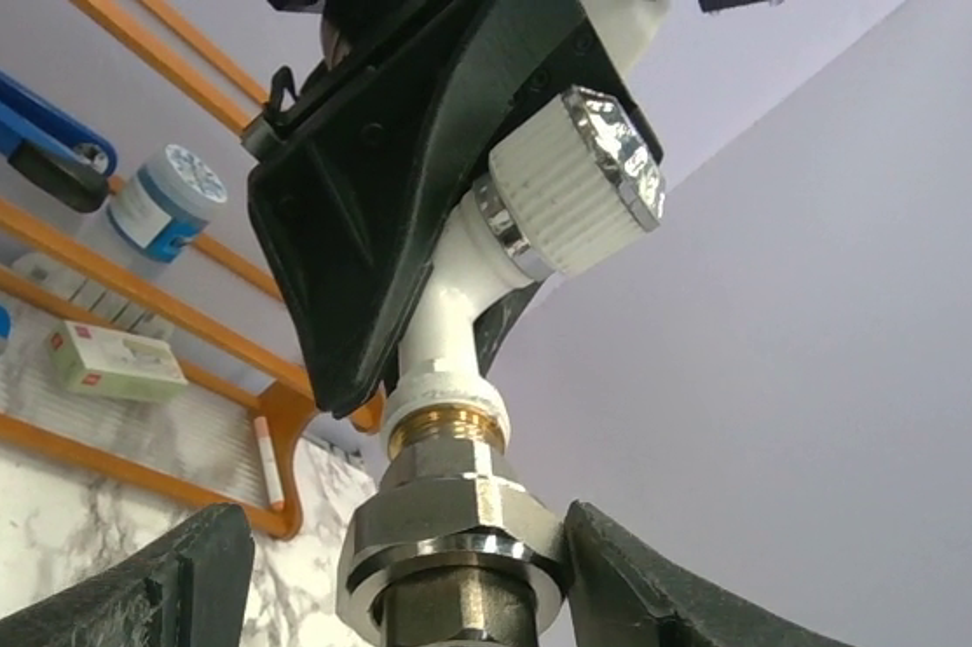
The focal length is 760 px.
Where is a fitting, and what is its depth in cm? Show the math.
Pixel: (454, 567)
Opposite edges: (351, 520), (561, 601)
Size in the image = sqrt((561 - 351)**2 + (601 - 520)**2) = 225 px
Actual size ~ 3.9 cm
Depth = focal length * actual size / size in the image = 760 * 3.9 / 225 = 13.2 cm
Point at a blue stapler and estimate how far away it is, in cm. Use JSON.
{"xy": [53, 149], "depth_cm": 52.2}
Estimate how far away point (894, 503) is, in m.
0.623
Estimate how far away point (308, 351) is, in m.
0.181
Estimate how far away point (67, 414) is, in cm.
63.9
